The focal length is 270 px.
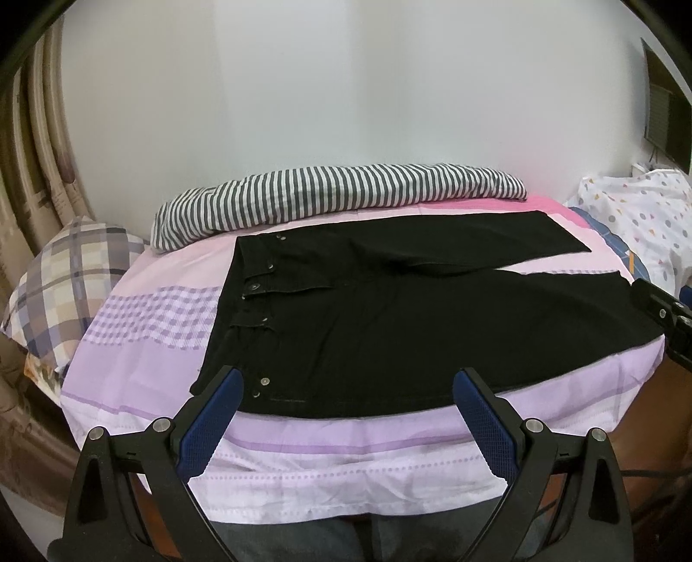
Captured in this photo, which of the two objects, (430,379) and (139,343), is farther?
(139,343)

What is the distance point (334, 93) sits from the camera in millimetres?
533

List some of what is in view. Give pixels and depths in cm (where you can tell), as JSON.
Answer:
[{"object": "striped blanket roll", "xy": [337, 194], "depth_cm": 53.5}, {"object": "plaid pillow", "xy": [65, 285]}]

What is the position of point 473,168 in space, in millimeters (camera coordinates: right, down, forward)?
(329, -323, 582)

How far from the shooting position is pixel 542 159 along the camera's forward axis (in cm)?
62.1

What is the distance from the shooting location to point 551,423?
18.2 centimetres

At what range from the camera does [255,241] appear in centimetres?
45.9

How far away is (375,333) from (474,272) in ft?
0.607

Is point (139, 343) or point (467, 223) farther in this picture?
point (467, 223)

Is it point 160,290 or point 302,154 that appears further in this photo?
point 302,154

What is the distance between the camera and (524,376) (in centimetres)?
23.0

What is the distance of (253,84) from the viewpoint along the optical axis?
1.614ft

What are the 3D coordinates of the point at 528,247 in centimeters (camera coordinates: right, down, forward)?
(34.8, -8.6, 42.1)

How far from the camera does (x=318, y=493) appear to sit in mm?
169

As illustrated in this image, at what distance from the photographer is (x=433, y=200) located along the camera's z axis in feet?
1.931

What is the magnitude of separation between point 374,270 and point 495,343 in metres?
0.207

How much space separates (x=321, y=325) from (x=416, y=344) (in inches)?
4.58

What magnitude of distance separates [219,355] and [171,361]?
0.277 ft
